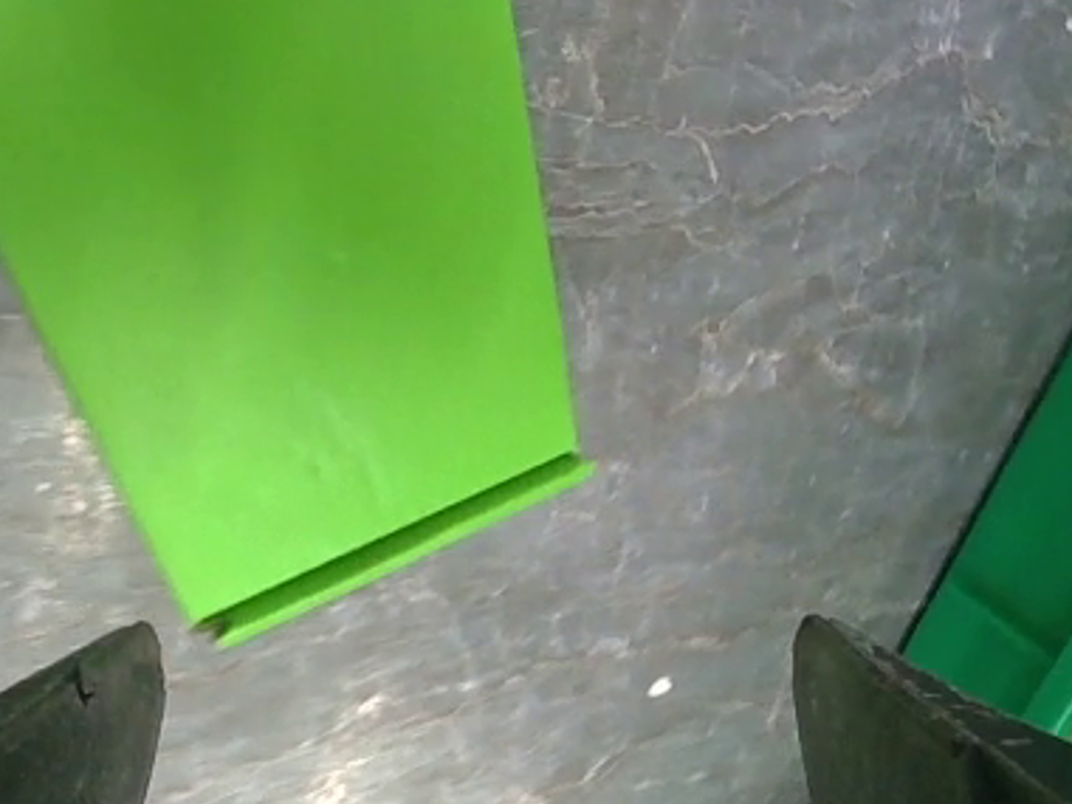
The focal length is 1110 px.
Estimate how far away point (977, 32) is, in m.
0.241
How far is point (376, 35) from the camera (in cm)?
15.7
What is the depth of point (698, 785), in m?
0.353
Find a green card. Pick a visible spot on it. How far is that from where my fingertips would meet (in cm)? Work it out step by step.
Where the fingertips would meet: at (471, 658), depth ≈ 14.9 cm
Green card: at (218, 71), depth ≈ 15.0 cm
Forward = object depth - fingertip depth = 15.0 - 14.9 = 0.1 cm
Right of the fingertips ≈ -3.4 cm
Down from the fingertips ≈ -8.0 cm
Straight-line distance = √(forward² + right² + down²) = √(0.1² + (-3.4)² + (-8.0)²) = 8.7 cm
